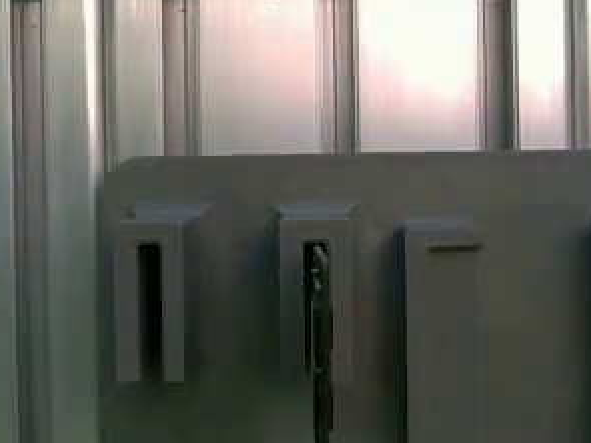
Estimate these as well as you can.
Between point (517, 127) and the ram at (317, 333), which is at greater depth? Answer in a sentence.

Of point (517, 127) and the ram at (317, 333), the one with the larger depth is point (517, 127).

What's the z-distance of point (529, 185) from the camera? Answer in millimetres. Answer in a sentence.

The z-distance from the camera to point (529, 185) is 195 mm.

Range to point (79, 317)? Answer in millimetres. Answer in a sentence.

From where the picture was taken, point (79, 317) is about 202 mm away.

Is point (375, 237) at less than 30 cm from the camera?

yes

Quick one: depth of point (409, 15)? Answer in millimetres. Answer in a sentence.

From the lens, point (409, 15) is about 198 mm away.

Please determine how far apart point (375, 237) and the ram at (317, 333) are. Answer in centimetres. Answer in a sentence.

The distance from point (375, 237) to the ram at (317, 333) is 4 cm.

